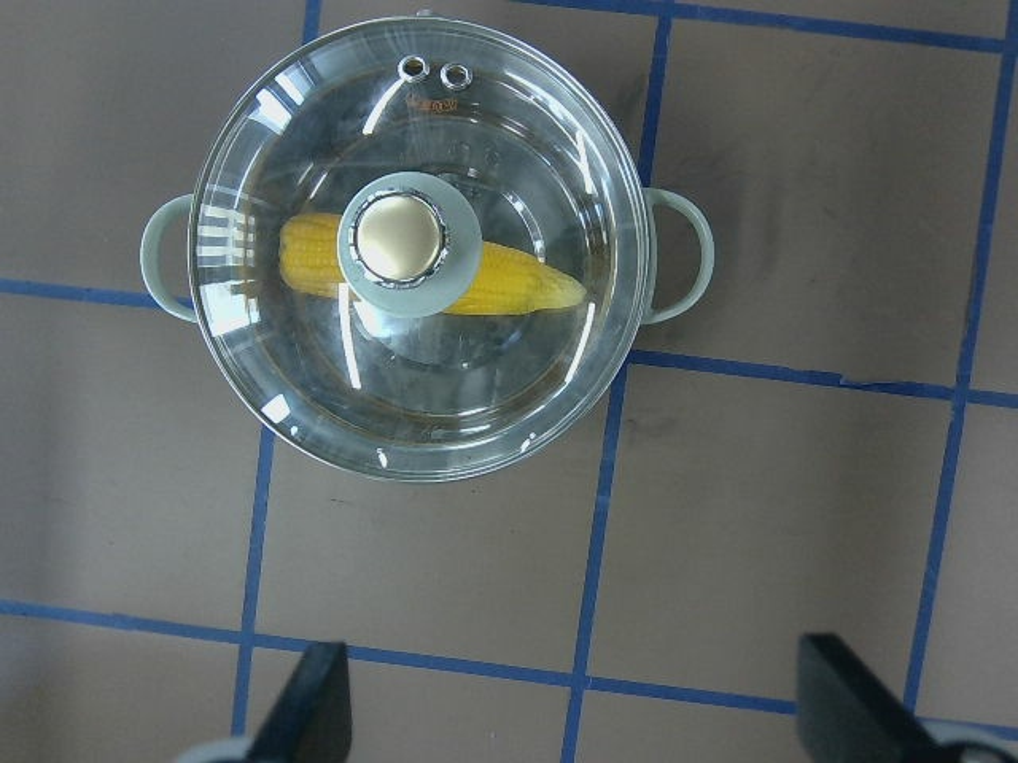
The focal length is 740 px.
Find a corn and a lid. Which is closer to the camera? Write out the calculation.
Corn: at (514, 285), depth: about 42.8 cm
Lid: at (422, 234), depth: about 32.3 cm
Compare the depths: 32.3 < 42.8
Closer to the camera: lid
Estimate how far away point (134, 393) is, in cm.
52.8
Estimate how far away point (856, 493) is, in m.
0.52
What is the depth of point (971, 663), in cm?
52.1
